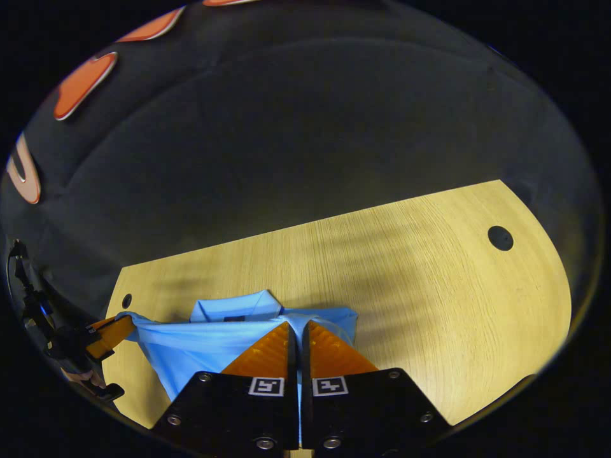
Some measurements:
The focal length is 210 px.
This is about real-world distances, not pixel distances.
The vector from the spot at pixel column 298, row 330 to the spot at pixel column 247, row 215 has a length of 9.0 inches.
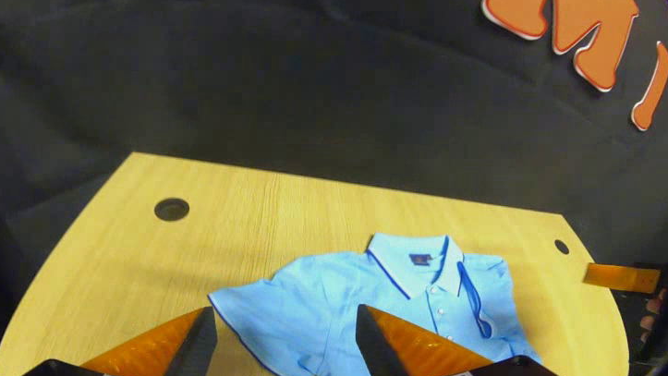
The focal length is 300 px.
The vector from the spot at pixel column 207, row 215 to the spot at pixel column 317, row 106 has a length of 9.6 inches.
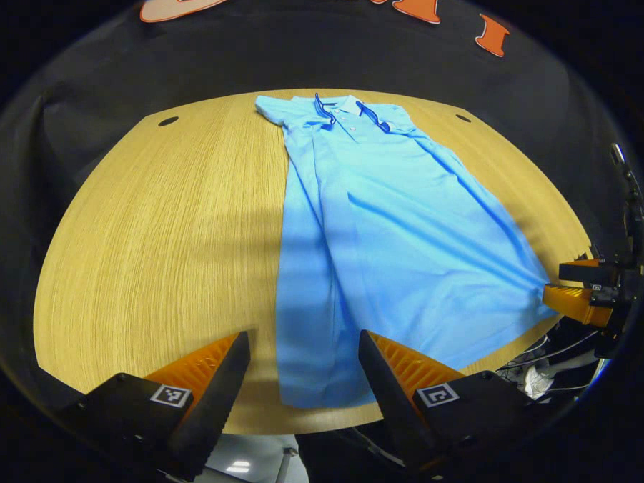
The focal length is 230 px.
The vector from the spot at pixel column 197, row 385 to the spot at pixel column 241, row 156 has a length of 12.6 inches.
